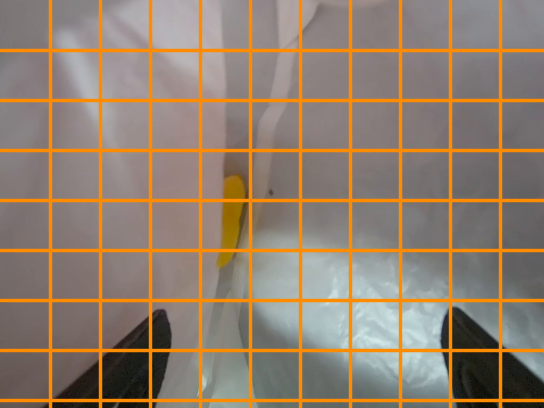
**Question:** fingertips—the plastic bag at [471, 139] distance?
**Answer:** 9.8 centimetres.

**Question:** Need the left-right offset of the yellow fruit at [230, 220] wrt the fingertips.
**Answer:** 4.6 centimetres left.

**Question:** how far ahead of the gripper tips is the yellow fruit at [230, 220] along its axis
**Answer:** 9.3 centimetres.

